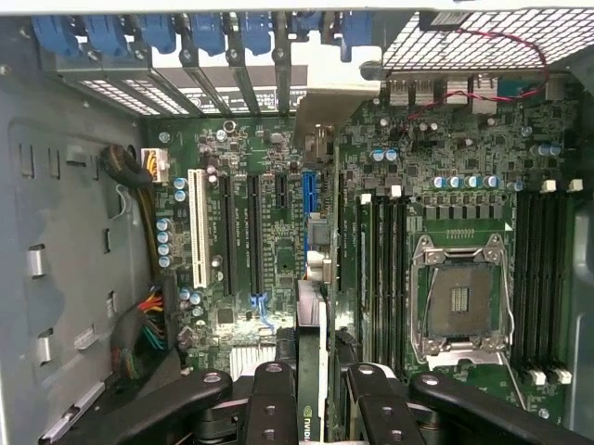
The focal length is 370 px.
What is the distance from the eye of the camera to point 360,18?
14.4 cm

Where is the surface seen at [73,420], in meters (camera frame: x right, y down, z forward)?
(-0.105, 0.092, 0.171)

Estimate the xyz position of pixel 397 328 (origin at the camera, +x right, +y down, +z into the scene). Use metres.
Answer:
(0.079, 0.080, 0.284)

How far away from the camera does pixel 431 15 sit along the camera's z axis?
0.434 ft

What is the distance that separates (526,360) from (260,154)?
26.4cm

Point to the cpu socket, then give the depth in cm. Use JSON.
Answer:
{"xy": [461, 296], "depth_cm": 28.4}

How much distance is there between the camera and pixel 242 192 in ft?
0.893

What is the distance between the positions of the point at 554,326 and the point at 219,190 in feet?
0.925

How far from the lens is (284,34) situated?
15.6 centimetres

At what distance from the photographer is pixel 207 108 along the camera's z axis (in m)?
0.244

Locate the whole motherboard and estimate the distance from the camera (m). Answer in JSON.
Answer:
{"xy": [279, 167], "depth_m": 0.272}

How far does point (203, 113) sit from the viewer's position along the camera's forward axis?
0.258 metres

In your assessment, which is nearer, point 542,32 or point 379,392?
point 379,392

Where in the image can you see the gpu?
(306,413)

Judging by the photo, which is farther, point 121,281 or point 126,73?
point 121,281

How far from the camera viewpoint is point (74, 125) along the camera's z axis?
18.4cm

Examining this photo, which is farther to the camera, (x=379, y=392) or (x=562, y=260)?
(x=562, y=260)

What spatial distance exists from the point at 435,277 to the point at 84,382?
9.47 inches

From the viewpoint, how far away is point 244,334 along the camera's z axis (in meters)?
0.282

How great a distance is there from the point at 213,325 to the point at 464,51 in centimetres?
24.7
